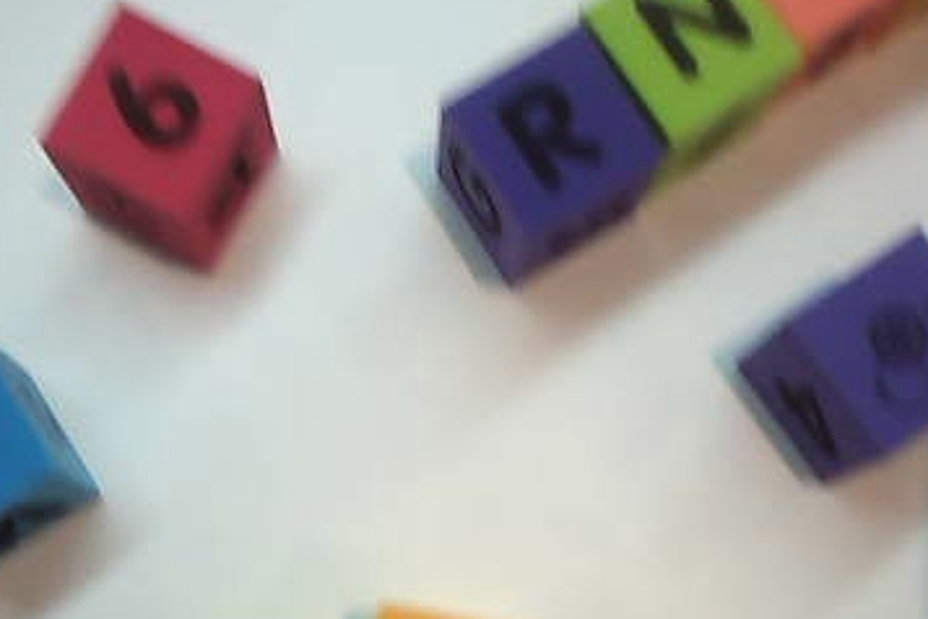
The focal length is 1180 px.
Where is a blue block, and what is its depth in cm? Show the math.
Pixel: (887, 349)
Endpoints: (825, 293), (923, 427)
Size in the image = √((923 − 825)² + (427 − 293)²) = 166 px
Actual size ≈ 4.9 cm
Depth = focal length × actual size ÷ size in the image = 1180 × 4.9 ÷ 166 = 34.8 cm
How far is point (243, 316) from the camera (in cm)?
40.3
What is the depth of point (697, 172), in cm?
41.0
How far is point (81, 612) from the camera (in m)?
0.389
